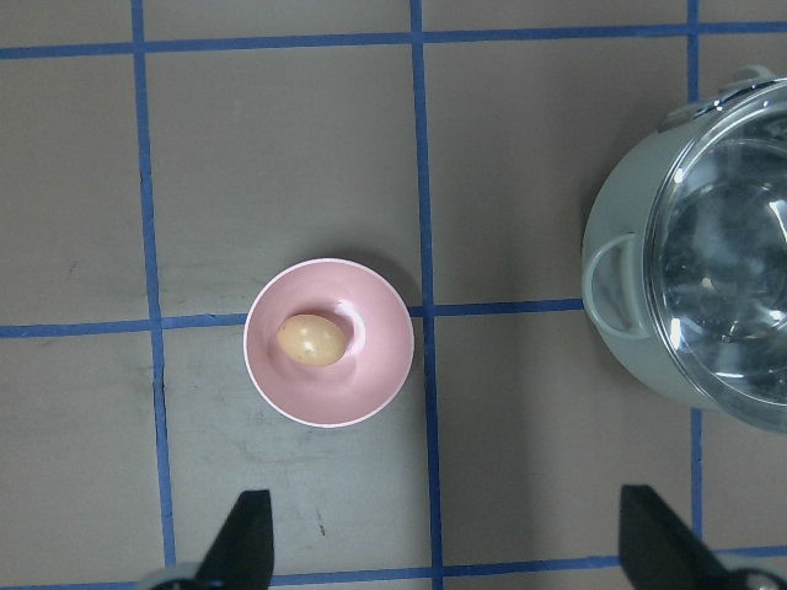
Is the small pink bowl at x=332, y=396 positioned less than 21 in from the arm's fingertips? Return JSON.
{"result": true}
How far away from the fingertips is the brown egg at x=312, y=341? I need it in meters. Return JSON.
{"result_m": 0.322}
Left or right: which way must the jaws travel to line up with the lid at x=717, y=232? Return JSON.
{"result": "right"}
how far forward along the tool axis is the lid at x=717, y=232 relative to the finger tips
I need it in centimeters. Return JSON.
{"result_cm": 30.8}
